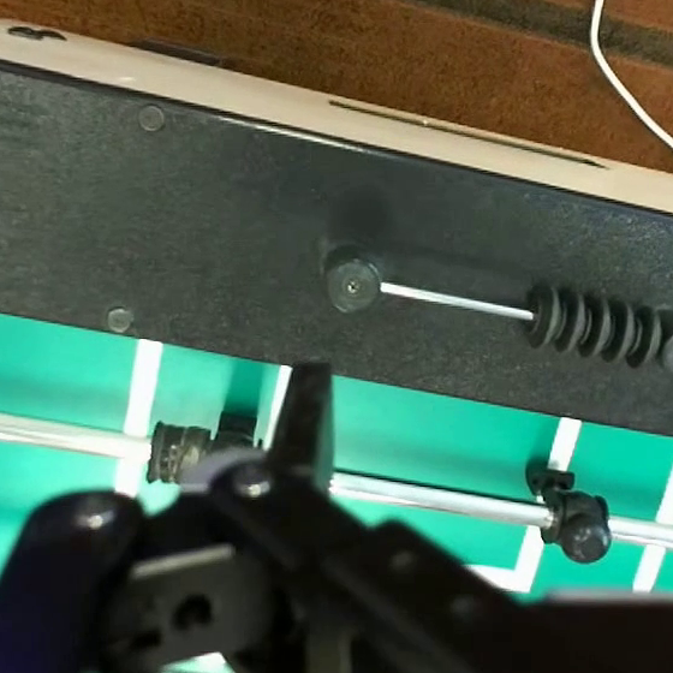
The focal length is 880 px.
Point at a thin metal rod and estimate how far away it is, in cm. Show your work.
Pixel: (399, 291)
Edges: (381, 287), (533, 317)
Span in the image = sqrt((533 - 381)^2 + (317 - 287)^2) = 155 px
True span ≈ 7.4 cm
Depth = focal length * true span / span in the image = 880 * 7.4 / 155 = 42.0 cm
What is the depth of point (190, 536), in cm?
11.2
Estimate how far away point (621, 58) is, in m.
1.313
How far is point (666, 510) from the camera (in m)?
0.602
